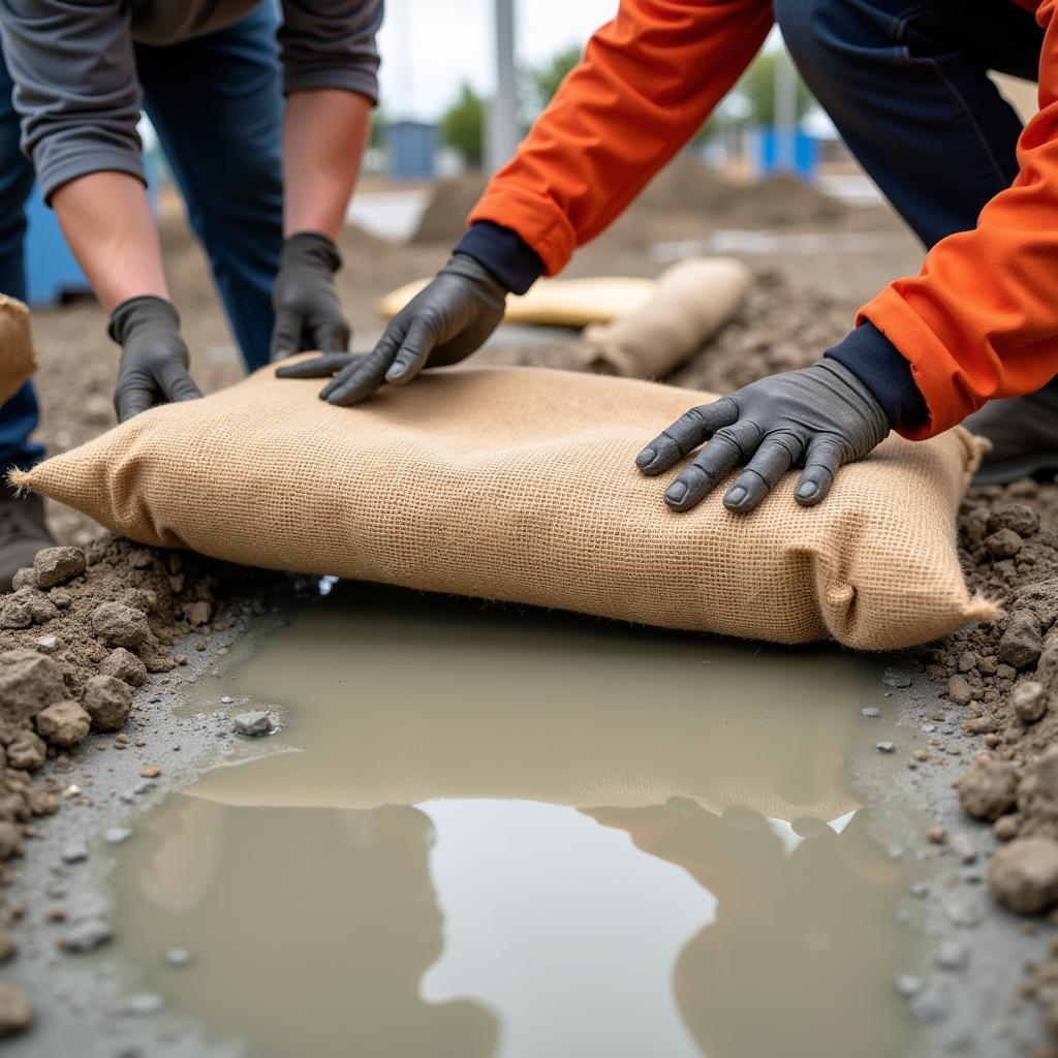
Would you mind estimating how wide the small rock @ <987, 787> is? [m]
Maybe 0.039 metres.
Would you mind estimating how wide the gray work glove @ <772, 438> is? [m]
Maybe 0.096 metres.
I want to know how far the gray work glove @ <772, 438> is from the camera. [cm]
Depth: 127.6 centimetres.
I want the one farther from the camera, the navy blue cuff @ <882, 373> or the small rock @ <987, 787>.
That would be the navy blue cuff.
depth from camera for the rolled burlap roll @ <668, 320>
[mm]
It's 2235 millimetres away.
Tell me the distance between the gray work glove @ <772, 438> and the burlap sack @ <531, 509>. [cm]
roughly 18.1 centimetres
